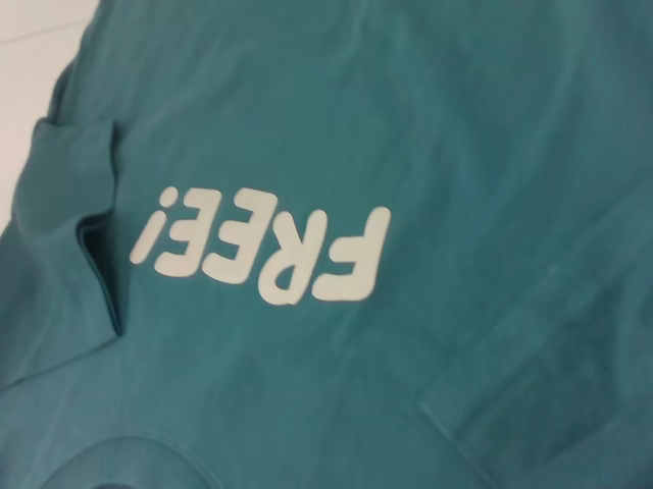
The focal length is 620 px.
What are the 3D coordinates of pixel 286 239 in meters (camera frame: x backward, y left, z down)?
(-0.317, 0.024, -0.004)

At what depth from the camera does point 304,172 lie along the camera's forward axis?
327mm

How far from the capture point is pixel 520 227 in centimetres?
24.9

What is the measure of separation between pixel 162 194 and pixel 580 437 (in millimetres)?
275

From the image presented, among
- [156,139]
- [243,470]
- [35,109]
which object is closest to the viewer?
[243,470]

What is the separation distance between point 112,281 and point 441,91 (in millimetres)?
225

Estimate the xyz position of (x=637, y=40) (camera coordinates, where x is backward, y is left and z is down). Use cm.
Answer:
(-25.2, -12.3, -8.4)

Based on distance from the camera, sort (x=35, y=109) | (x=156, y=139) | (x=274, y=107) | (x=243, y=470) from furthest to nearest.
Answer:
(x=35, y=109), (x=156, y=139), (x=274, y=107), (x=243, y=470)

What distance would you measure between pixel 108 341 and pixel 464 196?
0.730ft

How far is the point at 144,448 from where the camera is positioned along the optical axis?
0.315 m

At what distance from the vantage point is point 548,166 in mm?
253

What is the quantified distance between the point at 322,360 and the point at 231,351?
0.055 meters

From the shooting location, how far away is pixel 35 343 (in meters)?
0.397

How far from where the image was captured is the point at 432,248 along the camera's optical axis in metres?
0.268

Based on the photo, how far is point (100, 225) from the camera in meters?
0.404

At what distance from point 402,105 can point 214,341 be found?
152mm

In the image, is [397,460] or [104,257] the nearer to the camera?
[397,460]

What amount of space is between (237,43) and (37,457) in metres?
0.279

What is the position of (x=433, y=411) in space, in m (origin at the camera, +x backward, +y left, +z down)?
(-0.241, -0.039, 0.064)

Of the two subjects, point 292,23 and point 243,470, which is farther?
point 292,23

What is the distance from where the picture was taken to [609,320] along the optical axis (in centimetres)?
21.9

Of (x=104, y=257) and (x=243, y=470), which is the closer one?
(x=243, y=470)

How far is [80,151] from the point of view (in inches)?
17.39
